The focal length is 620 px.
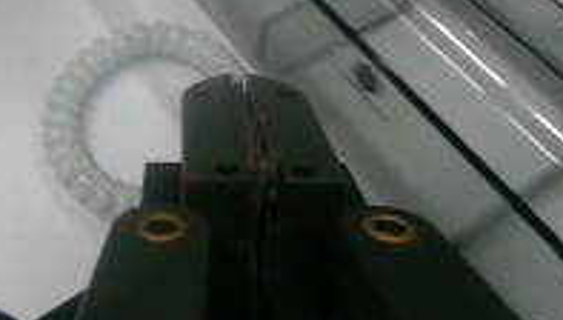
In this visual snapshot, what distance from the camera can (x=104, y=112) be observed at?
14.8 cm

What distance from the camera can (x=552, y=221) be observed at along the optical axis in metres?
0.148

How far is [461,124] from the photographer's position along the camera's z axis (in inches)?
6.23

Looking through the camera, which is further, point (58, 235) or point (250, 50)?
point (250, 50)

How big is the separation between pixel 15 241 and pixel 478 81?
11.8cm

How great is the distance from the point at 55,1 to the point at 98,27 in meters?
0.016

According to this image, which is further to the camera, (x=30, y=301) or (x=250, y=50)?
(x=250, y=50)

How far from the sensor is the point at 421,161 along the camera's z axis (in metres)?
0.113

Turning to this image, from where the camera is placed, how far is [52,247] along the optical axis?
0.130m

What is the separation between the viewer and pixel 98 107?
0.487 ft

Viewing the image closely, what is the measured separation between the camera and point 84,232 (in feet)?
0.435

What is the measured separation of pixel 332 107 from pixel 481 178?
0.123 feet

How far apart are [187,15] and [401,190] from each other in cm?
7.7

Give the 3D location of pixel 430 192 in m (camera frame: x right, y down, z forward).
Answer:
(0.026, 0.006, 0.117)

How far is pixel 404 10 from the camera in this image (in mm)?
172

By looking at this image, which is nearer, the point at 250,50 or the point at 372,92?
the point at 372,92

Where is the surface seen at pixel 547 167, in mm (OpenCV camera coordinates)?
(60, 1, 154)
